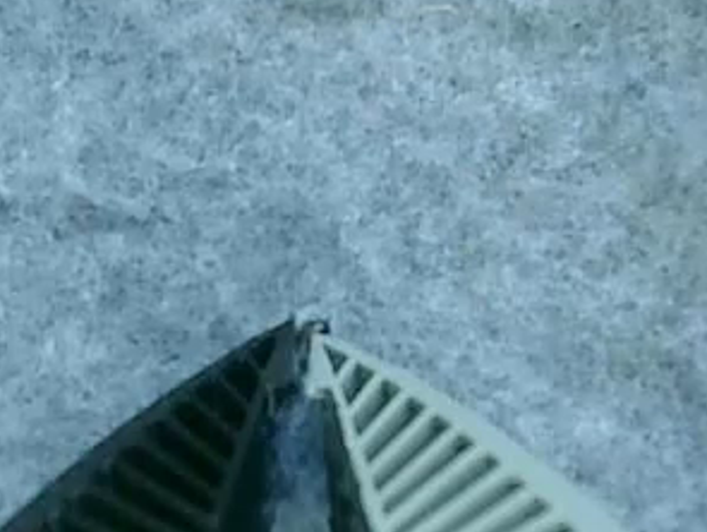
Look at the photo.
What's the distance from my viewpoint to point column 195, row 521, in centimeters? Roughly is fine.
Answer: Maybe 10 centimeters.
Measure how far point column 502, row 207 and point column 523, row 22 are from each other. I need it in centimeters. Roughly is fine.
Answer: They're about 2 centimeters apart.
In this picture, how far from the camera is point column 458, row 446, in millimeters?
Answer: About 107 millimeters from the camera.
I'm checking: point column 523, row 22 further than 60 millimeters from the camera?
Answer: Yes.
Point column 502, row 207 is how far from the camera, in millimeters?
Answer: 132 millimeters.
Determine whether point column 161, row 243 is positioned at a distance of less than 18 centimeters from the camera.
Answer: Yes.
